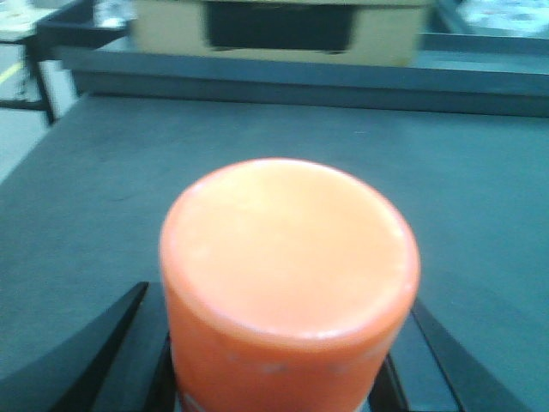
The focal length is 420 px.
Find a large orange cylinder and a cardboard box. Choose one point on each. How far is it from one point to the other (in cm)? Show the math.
Large orange cylinder: at (290, 262), depth ≈ 7.9 cm
Cardboard box: at (352, 32), depth ≈ 69.6 cm
Offset across the image ≈ 29.9 cm
Depth offset = 69.6 − 7.9 = 61.7 cm
Straight-line distance = √(offset across the image² + depth offset²) = √(29.9² + 61.7²) = 68.6 cm
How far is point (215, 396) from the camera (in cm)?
8.0
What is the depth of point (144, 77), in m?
0.727
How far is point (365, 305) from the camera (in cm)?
7.1
